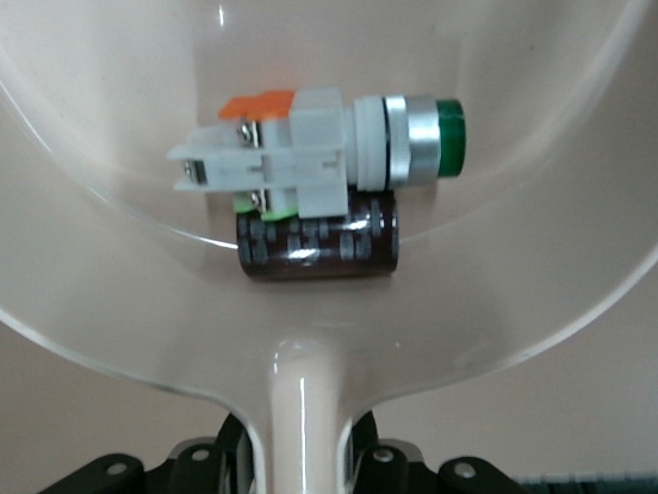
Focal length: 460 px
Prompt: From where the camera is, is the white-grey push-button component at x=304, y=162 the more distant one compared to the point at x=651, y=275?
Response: no

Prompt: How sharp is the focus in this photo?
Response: Slightly soft and blurry

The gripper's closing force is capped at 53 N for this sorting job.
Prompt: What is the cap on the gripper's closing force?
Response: 53 N

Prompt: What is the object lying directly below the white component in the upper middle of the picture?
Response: A dark brown cylinder, likely a capacitor

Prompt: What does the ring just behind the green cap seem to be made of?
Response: It seems to be made of shiny silver metal.

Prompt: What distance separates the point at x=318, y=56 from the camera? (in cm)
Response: 14.8 cm

